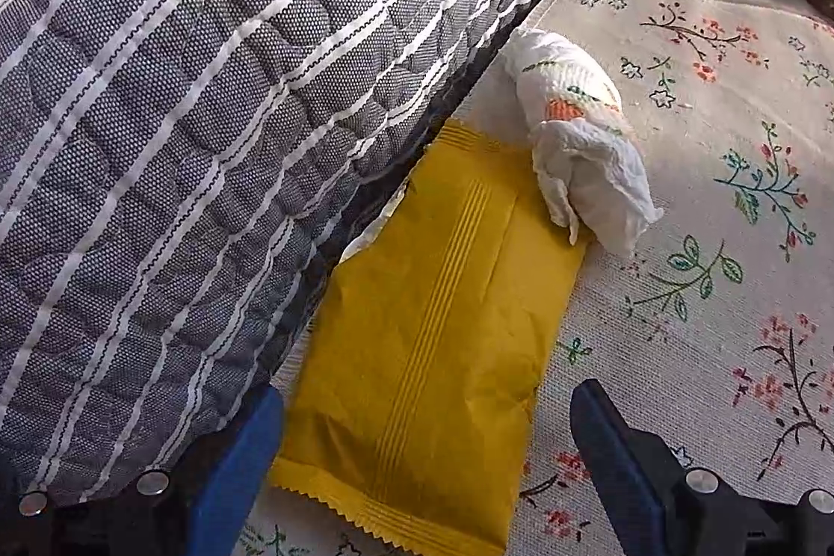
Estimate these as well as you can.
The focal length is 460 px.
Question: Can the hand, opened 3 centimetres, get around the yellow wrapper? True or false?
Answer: false

